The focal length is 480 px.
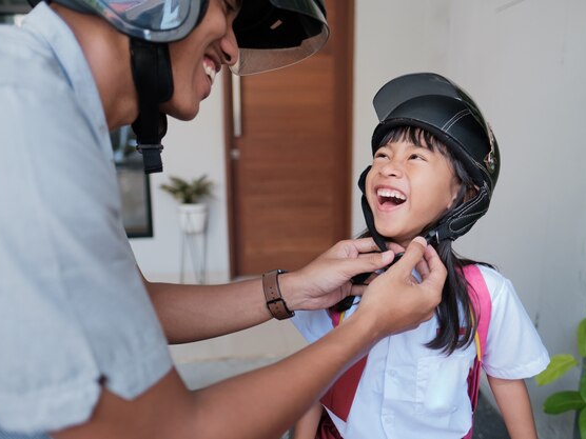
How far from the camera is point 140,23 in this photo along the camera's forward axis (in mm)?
707

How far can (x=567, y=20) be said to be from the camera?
1914 mm

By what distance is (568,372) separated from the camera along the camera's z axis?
6.33 ft

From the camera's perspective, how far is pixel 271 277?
49.3 inches

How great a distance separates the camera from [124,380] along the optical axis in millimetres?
565

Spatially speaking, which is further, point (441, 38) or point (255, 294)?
point (441, 38)

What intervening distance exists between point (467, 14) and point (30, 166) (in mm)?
2830

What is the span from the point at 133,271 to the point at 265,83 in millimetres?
3681

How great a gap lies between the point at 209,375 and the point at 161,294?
6.00 feet

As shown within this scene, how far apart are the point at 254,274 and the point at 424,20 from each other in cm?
257

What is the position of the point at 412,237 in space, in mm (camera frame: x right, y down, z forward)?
(321, 48, 1292)

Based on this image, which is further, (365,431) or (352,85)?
(352,85)

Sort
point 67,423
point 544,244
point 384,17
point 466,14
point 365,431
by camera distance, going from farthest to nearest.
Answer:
point 384,17 > point 466,14 > point 544,244 > point 365,431 > point 67,423

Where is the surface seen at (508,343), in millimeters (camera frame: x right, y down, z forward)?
(543, 313, 1215)

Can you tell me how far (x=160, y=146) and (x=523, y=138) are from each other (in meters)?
1.85

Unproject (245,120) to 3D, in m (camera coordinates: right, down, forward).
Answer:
(-0.42, -0.86, 4.16)

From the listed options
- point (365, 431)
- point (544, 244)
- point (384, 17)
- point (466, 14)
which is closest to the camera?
point (365, 431)

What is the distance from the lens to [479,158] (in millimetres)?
1212

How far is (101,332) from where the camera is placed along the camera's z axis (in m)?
0.55

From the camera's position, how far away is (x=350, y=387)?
121cm

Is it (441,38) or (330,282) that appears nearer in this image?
(330,282)

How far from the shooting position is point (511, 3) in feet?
7.61

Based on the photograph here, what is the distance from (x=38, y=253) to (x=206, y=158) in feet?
11.9
